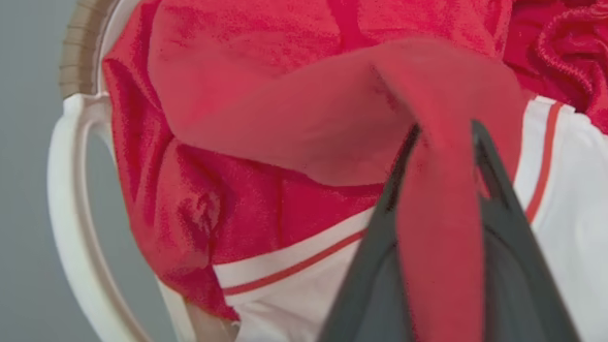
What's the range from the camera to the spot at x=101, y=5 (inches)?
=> Around 8.4 in
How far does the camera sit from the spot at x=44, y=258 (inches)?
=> Around 15.1 in
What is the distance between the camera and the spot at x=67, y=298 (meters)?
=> Around 0.378 m
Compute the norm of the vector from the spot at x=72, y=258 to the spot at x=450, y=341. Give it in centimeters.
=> Around 15.1 cm
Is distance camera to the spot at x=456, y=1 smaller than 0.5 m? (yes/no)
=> Yes
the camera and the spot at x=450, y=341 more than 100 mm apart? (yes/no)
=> No
